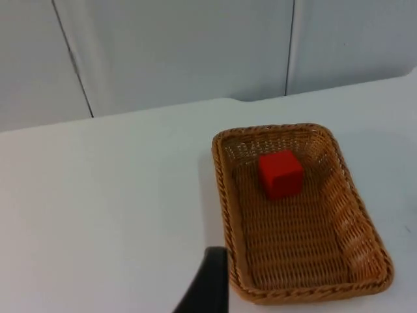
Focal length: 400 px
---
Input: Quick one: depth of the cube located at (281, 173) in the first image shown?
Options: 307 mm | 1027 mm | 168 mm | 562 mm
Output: 562 mm
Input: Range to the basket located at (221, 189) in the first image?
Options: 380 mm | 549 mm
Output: 549 mm
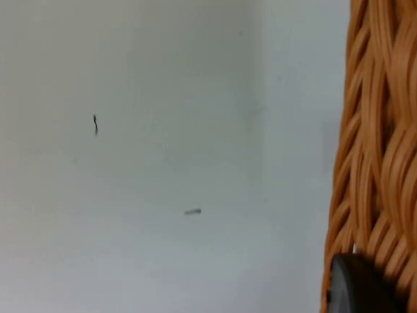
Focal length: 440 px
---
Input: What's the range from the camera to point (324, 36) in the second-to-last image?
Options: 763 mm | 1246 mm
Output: 763 mm
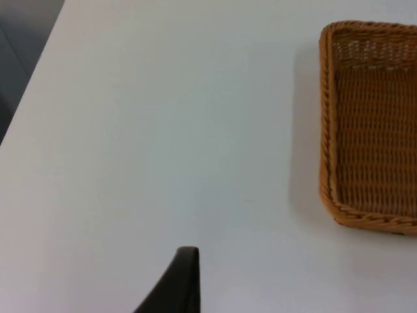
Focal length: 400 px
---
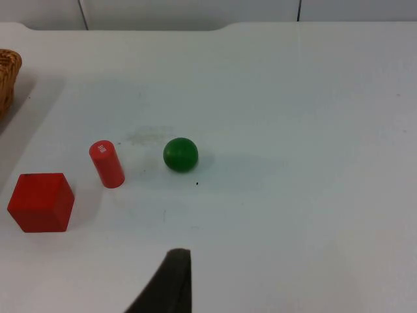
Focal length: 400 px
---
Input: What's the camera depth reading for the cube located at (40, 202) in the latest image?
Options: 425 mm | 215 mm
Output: 425 mm
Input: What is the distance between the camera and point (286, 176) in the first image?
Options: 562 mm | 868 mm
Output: 562 mm
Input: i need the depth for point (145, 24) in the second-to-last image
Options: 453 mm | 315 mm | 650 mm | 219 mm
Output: 650 mm
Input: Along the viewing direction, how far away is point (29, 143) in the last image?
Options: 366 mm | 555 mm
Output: 555 mm
